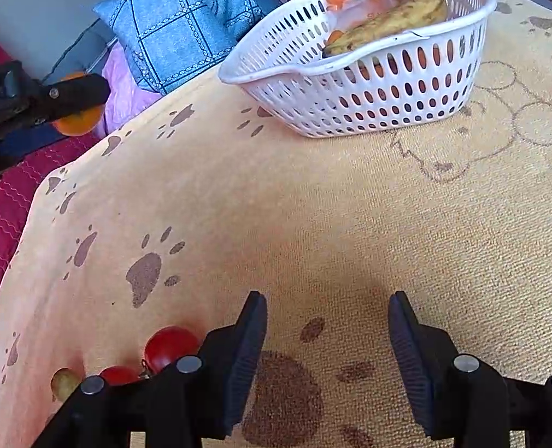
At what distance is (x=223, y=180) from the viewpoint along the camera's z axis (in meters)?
0.253

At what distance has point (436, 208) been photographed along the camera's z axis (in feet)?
0.477

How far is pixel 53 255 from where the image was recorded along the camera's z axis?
363 mm

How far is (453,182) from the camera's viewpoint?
14.9cm

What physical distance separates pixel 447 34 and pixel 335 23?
15.7 centimetres

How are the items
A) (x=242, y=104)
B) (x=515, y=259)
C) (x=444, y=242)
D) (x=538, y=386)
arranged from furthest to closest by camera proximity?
(x=242, y=104) > (x=444, y=242) > (x=515, y=259) > (x=538, y=386)

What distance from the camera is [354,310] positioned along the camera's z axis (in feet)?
0.449

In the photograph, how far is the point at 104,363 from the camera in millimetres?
200

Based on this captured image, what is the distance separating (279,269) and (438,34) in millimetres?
135

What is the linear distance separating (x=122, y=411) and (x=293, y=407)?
0.076 m

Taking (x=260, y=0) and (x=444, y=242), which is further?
(x=260, y=0)

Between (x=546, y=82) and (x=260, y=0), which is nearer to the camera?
(x=546, y=82)

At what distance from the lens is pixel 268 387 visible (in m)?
0.135

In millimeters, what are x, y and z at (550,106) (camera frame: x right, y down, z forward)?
(156, -69, 137)

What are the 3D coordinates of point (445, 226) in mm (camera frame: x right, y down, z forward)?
(75, 1, 137)

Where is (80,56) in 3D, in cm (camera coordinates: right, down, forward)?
(-100.6, -81.0, 131.8)

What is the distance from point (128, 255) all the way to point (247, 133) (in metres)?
0.145

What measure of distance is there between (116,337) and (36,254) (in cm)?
31.0

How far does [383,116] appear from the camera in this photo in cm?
17.0

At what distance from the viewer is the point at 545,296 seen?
0.095 meters

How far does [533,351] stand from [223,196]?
209 millimetres

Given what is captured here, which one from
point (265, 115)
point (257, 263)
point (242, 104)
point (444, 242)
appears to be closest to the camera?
point (444, 242)

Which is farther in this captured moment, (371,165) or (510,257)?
(371,165)
